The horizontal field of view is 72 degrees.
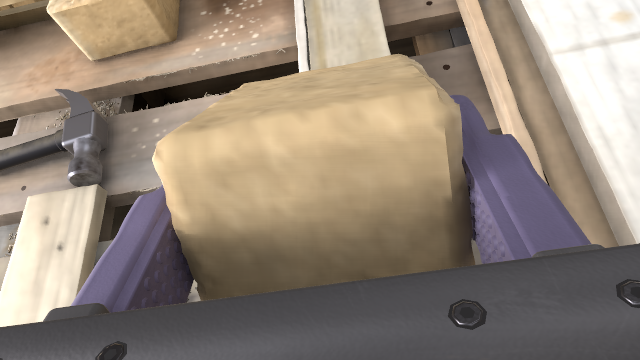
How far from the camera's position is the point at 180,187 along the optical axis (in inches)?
4.20

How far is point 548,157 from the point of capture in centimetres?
33.2

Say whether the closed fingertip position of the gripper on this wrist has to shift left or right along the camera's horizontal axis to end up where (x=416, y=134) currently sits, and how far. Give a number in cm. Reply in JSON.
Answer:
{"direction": "right", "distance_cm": 2.0}

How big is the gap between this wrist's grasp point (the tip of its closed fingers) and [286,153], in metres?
0.051

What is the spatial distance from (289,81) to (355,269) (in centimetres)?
7.9

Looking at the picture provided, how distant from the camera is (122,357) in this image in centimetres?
6.4

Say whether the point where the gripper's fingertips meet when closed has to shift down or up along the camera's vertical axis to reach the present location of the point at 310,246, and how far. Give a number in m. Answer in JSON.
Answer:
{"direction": "down", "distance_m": 0.028}

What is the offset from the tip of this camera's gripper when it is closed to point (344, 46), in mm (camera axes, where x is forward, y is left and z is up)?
(276, -22, 116)

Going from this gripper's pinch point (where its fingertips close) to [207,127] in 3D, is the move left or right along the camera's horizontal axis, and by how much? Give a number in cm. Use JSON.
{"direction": "left", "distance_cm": 2.9}

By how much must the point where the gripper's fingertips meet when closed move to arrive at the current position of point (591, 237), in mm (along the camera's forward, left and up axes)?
(146, -181, -50)

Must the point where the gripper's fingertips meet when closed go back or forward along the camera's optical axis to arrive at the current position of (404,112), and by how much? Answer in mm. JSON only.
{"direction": "back", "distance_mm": 53}

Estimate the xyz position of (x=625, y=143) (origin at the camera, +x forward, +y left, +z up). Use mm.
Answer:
(303, -208, 25)

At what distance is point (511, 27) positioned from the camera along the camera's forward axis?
0.400 metres

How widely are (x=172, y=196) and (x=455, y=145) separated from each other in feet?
0.223

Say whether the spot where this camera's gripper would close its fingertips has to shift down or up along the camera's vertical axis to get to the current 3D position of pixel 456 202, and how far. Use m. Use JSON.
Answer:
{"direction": "down", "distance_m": 0.017}

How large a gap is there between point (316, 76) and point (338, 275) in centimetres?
7.8

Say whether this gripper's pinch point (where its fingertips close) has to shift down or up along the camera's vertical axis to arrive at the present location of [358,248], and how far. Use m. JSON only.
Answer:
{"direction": "down", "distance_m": 0.029}

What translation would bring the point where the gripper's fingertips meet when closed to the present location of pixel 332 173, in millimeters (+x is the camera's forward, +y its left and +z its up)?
(-49, -2, -10)

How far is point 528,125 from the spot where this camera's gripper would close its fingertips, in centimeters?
25.6

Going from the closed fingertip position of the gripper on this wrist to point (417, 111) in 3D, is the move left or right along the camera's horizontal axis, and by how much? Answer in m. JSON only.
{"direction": "right", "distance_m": 0.020}
